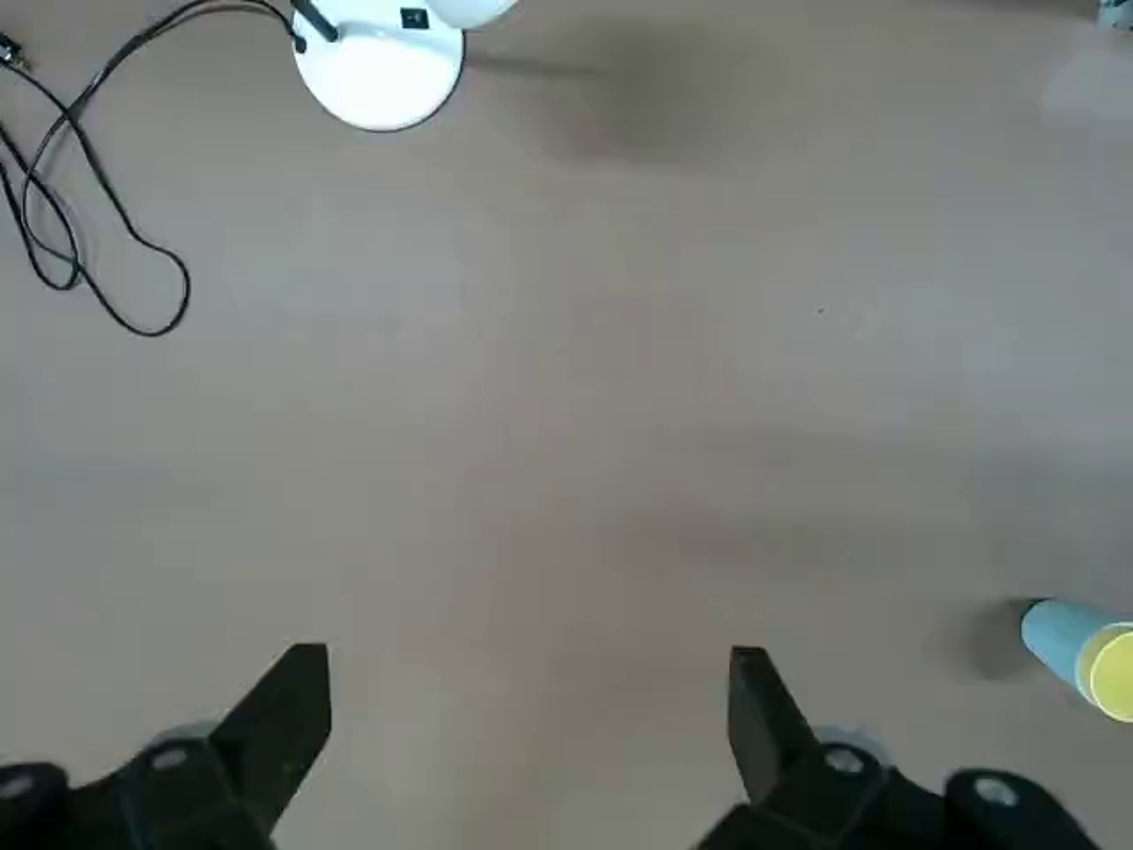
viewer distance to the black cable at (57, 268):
23.2 inches.
